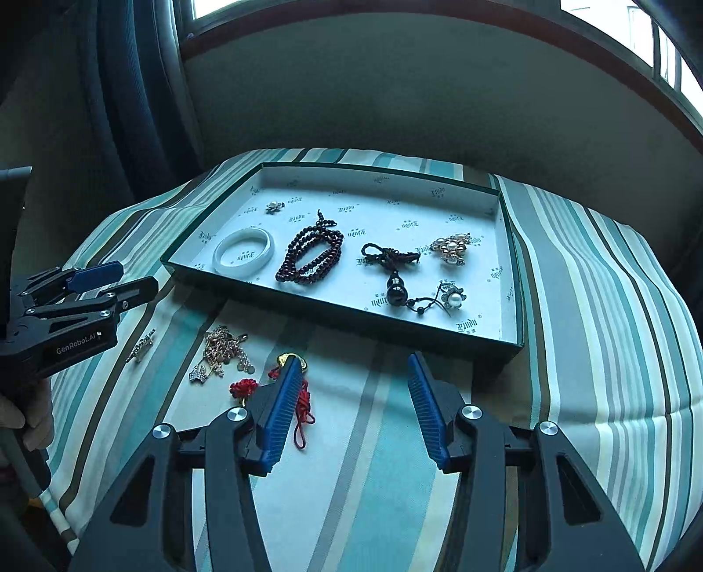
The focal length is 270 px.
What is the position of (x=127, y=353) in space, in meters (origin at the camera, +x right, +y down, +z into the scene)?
(-0.229, 0.058, 0.192)

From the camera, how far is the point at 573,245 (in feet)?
0.941

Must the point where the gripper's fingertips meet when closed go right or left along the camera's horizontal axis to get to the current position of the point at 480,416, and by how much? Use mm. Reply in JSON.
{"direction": "right", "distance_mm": 38}

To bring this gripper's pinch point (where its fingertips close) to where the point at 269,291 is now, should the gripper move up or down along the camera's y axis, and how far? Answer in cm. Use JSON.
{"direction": "up", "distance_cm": 3.9}

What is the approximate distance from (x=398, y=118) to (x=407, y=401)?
0.676 m

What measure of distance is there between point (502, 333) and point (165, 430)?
8.76 inches

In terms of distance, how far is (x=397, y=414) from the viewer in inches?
6.46

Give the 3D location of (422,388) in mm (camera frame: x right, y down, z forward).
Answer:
(25, 35, 96)

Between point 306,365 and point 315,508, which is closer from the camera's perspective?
point 315,508

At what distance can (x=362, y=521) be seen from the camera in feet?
0.393

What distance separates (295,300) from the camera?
0.621 feet

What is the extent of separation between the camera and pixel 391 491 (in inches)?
5.19

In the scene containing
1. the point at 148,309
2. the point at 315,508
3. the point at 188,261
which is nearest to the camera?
the point at 315,508

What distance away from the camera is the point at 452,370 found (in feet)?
0.595

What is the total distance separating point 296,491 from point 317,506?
0.052 ft

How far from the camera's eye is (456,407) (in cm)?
8.1

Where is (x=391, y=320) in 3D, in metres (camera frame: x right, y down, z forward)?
(0.023, 0.016, 0.170)

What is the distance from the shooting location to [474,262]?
0.812ft

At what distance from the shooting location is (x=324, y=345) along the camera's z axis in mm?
199

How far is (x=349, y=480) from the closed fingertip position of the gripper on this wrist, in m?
0.078

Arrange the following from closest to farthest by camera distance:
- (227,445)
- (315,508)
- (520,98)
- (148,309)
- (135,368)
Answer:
(227,445) < (315,508) < (135,368) < (148,309) < (520,98)

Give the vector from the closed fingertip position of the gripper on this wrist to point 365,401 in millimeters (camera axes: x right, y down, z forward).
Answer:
(6, 35, 42)

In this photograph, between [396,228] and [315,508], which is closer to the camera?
[315,508]

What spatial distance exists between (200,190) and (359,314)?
44.3 centimetres

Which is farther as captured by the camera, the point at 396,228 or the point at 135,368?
the point at 396,228

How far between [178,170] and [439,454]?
3.266ft

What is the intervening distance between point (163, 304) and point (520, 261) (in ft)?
1.245
